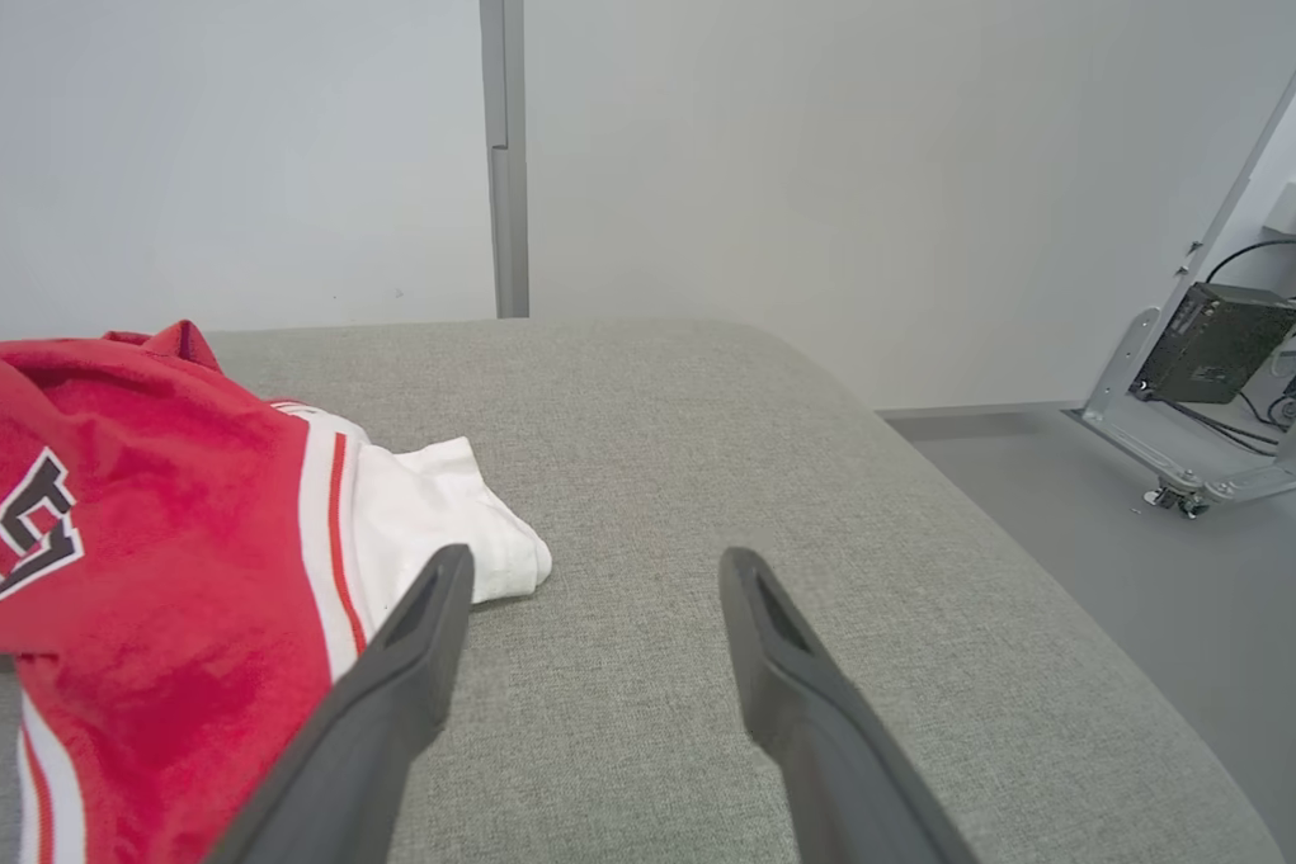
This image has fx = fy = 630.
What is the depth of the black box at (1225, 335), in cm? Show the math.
Actual size ≈ 20.8 cm
Edge pixels: (1185, 402), (1254, 288)
Apparent size = sqrt((1254 - 1185)^2 + (402 - 288)^2) = 133 px
Distance from the camera = focal length * actual size / apparent size = 630 * 20.8 / 133 = 98.5 cm
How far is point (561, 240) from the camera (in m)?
0.672
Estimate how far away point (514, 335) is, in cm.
43.2
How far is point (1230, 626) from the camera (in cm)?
75.0
